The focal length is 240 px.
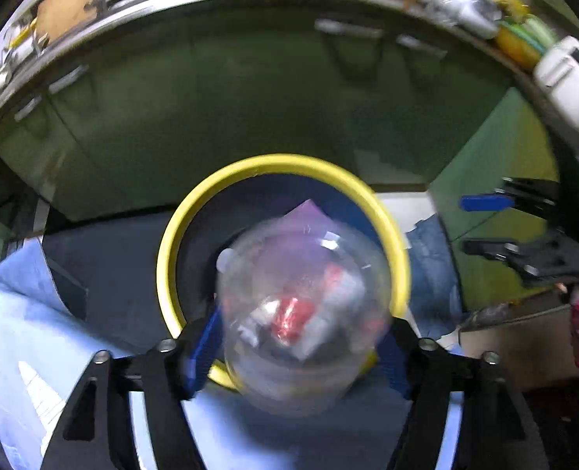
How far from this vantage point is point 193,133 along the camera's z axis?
613 mm

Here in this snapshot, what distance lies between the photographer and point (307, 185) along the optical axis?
0.907ft

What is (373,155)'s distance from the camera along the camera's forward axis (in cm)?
82.8

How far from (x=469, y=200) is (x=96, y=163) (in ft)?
3.049

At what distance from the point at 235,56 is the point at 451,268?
1.160m

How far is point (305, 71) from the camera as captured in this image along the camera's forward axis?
482mm

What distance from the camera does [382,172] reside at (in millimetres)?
946

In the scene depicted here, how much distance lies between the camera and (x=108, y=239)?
883mm

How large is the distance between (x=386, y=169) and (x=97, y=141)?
106.8 cm

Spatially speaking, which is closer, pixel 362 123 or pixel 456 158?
pixel 362 123

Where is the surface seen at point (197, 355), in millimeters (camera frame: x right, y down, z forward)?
(-32, 42, 72)

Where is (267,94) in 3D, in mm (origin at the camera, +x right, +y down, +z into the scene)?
(-58, -357, 535)

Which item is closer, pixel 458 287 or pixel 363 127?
pixel 363 127

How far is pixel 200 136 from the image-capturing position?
2.061 ft

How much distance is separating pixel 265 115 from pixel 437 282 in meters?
0.951

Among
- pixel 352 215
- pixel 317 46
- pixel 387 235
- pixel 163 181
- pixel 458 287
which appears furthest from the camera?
pixel 458 287

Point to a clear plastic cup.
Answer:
(303, 311)

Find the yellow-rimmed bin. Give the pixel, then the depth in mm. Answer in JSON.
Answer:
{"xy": [280, 164], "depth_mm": 253}

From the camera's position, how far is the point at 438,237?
98.8 centimetres
